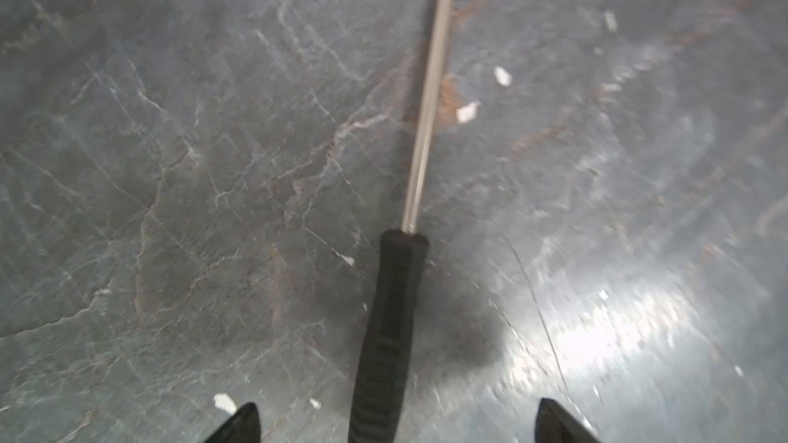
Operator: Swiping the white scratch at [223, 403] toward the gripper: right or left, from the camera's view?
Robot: Right
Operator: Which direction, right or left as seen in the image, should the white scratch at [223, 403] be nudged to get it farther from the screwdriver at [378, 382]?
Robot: Left
